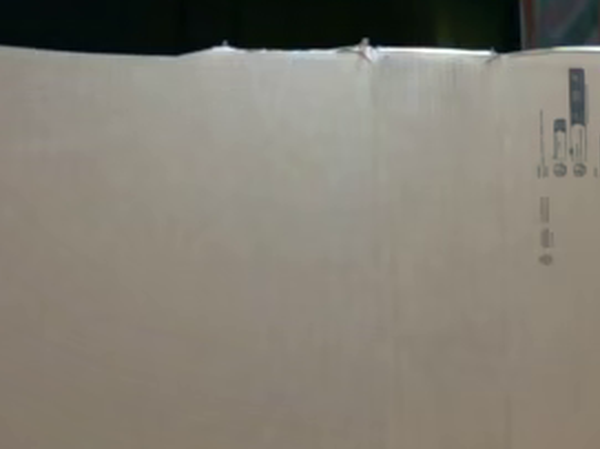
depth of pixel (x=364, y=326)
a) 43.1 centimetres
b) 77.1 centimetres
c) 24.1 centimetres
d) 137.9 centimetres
b)
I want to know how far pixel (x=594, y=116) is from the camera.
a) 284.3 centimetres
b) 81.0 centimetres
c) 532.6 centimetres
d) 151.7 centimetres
b)
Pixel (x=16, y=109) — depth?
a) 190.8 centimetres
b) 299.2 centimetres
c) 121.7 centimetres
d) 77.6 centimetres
d)
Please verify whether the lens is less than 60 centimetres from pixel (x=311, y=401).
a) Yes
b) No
b)
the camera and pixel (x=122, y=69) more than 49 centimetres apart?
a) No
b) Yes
b)
